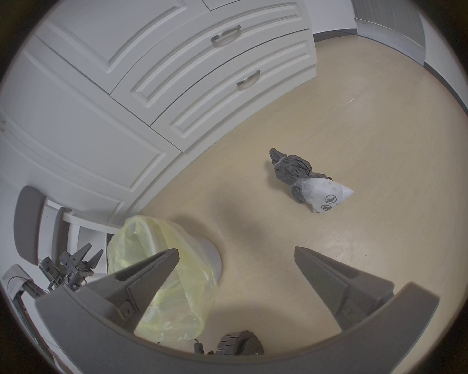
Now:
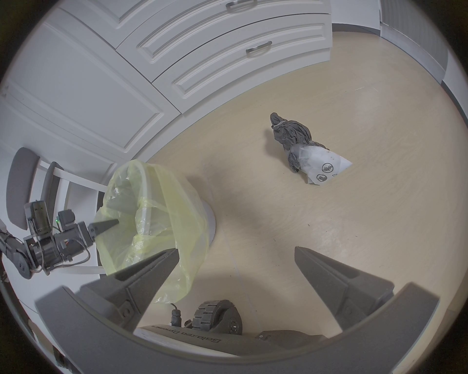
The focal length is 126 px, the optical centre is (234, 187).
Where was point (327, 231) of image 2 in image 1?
[337, 255]
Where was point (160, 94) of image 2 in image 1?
[160, 136]
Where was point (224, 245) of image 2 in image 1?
[239, 280]
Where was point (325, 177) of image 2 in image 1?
[329, 207]
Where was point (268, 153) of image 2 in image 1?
[272, 186]
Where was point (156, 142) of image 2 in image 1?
[161, 180]
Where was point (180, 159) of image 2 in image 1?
[186, 197]
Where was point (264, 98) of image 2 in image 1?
[259, 128]
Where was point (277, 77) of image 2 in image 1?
[269, 103]
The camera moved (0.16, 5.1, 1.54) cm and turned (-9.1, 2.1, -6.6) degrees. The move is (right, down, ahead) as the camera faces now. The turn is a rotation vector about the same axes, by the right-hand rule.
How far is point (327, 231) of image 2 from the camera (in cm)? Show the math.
Same point in image 1: (337, 255)
Lens distortion: too large to triangulate
Estimated depth: about 24.8 cm
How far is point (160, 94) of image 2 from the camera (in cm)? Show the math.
Same point in image 1: (160, 136)
Lens distortion: too large to triangulate
Estimated depth: about 36.4 cm
